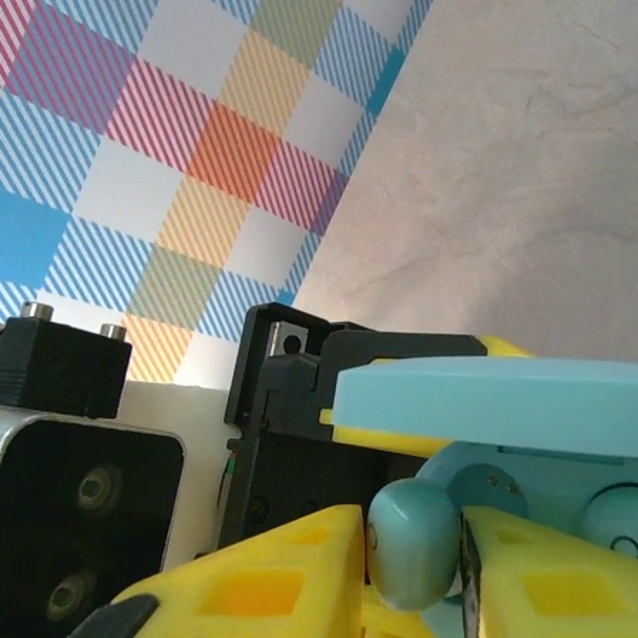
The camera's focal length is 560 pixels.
Input: Packing a shelf left to right in the order shown in the photo, does the lid go in after or before the teal earbud @ (413,540)?
Output: after
Input: In this frame rotated by 180 degrees, is the teal earbud @ (413,540) to the left or right of the lid?
Output: right
Input: If the screen darkens row by row starting at the bottom, which of the teal earbud @ (413,540) or the lid goes dark first?
Output: the teal earbud
